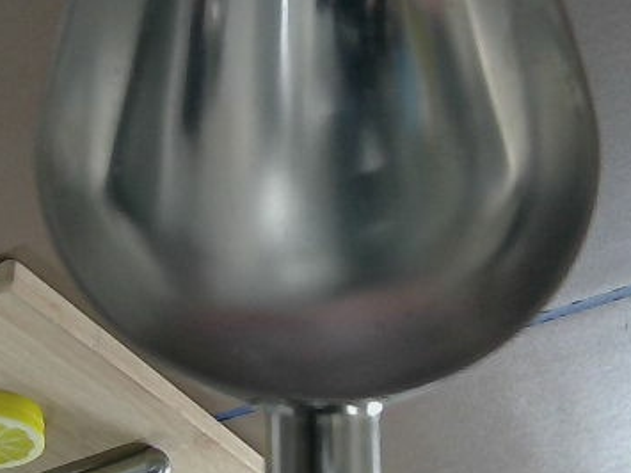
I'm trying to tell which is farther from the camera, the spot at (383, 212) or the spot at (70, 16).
The spot at (70, 16).
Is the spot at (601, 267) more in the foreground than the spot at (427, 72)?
No.
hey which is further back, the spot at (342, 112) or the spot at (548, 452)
The spot at (548, 452).
